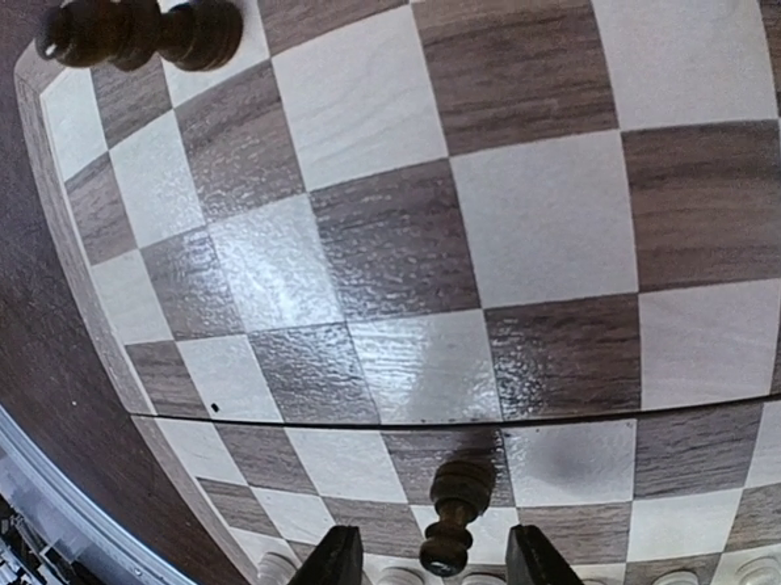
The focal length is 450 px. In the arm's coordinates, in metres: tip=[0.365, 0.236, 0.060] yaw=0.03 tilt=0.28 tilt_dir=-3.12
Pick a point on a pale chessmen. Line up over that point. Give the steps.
Pale chessmen: pixel (276, 569)
Where the gripper would land: (433, 549)
Gap right in the picture ≈ -0.073 m
Gap up in the picture ≈ -0.073 m
Picture right, in the arm's axes = (cos(yaw), sin(yaw)) = (cos(0.03), sin(0.03)) = (1.000, 0.030)
Picture up, in the arm's axes = (-sin(yaw), cos(yaw)) = (-0.030, 1.000)
Move = gap right · picture right + gap up · picture up = -0.073 · (1.000, 0.030) + (-0.073) · (-0.030, 1.000) = (-0.071, -0.075) m
New position = tip + move = (0.365, 0.236) + (-0.071, -0.075) = (0.294, 0.161) m
Length of the move = √((-0.071)² + (-0.075)²) = 0.103 m
Already lined up (within 0.02 m)? 0.103 ≥ 0.02, so no
